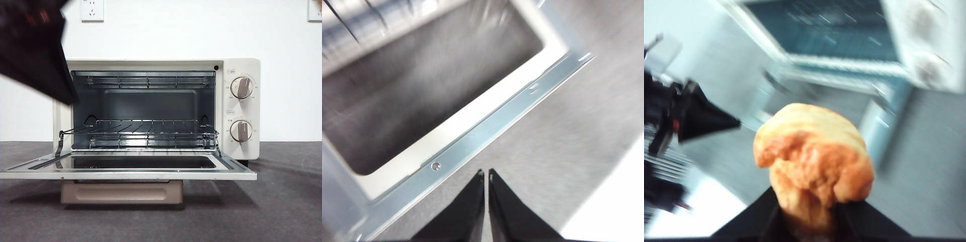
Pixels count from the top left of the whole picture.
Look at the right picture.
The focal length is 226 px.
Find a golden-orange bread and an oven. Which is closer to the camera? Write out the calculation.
Golden-orange bread: at (812, 151), depth ≈ 7.6 cm
Oven: at (926, 41), depth ≈ 24.4 cm
Comparison: 7.6 < 24.4
Closer to the camera: golden-orange bread
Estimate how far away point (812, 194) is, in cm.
7.9
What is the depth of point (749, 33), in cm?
43.2
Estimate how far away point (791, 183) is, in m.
0.079
